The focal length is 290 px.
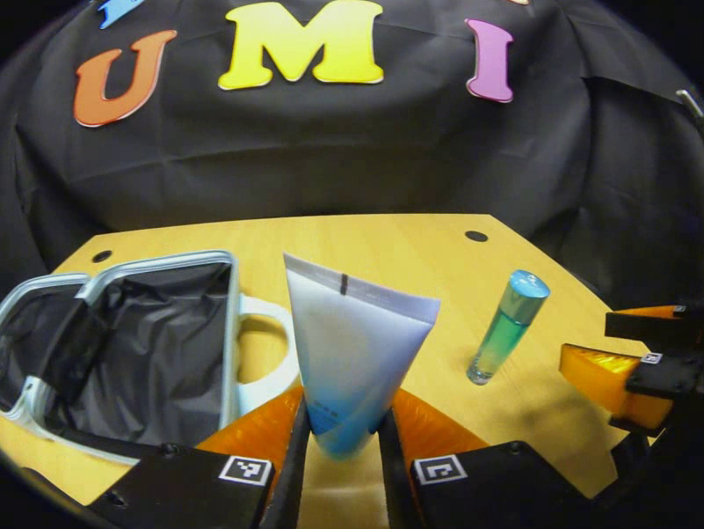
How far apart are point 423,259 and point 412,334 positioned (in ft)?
1.377

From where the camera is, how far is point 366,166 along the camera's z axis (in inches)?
23.40

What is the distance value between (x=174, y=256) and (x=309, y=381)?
0.321 metres

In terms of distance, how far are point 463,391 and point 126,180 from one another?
2.600ft

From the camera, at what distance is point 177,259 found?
323mm

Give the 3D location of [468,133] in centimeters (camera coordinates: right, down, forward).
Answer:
(28.3, -36.4, 57.8)

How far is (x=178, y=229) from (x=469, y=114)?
2.479 feet

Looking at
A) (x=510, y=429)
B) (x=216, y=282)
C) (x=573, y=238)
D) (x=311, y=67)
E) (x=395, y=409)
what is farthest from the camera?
(x=573, y=238)

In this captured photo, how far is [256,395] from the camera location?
0.199 meters

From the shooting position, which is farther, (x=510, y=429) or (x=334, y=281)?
(x=510, y=429)

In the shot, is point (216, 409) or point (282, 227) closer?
point (216, 409)

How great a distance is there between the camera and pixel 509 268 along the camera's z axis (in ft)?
1.555

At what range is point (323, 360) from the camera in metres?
0.089

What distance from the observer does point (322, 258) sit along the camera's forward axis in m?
0.468

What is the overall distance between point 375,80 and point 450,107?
18.8cm

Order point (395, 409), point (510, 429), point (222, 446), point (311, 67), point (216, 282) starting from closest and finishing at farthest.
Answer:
point (222, 446), point (395, 409), point (510, 429), point (216, 282), point (311, 67)

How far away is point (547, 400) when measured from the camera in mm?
219

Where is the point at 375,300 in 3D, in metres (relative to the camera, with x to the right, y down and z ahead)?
(0.006, 0.011, 0.076)

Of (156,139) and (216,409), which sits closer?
(216,409)

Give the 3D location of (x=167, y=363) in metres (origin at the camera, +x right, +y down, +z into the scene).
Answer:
(-0.197, 0.118, 0.237)

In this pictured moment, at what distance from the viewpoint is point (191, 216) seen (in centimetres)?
57.7

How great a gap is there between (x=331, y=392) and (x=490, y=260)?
48.5cm

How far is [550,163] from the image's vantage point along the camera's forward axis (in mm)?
560
